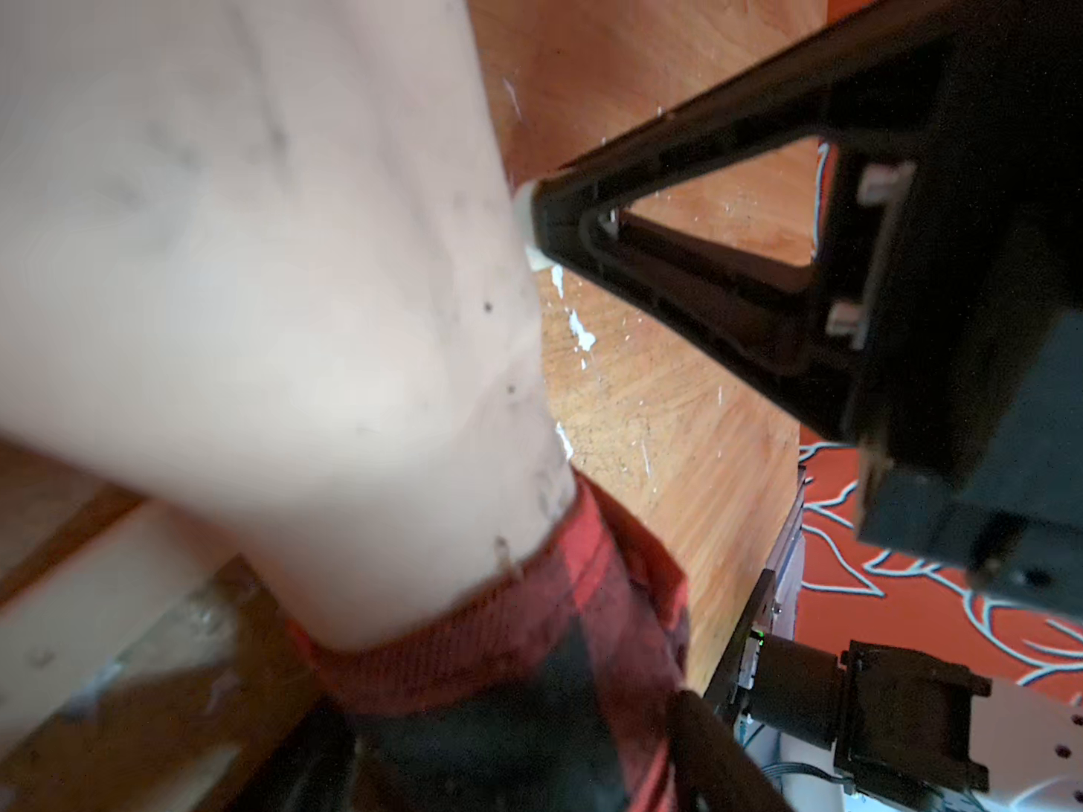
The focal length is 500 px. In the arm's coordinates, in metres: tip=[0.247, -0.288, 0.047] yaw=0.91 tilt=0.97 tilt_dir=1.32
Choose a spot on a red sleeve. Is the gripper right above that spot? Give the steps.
Red sleeve: pixel (506, 711)
Where the gripper would land: (508, 714)
Offset right in the image ≈ -0.017 m
Offset up in the image ≈ 0.016 m
Image right, in the arm's axes = (cos(yaw), sin(yaw)) = (cos(0.91), sin(0.91)) = (0.614, 0.790)
Image up, in the arm's axes = (-sin(yaw), cos(yaw)) = (-0.790, 0.614)
Move = offset right × image right + offset up × image up = -0.017 × (0.614, 0.790) + 0.016 × (-0.790, 0.614) = (-0.023, -0.004) m
Target = tip + move = (0.247, -0.288) + (-0.023, -0.004) = (0.224, -0.292) m
Length of the move = √((-0.023)² + (-0.004)²) = 0.023 m
Lined up (within 0.02 m)? 0.023 ≥ 0.02, so no
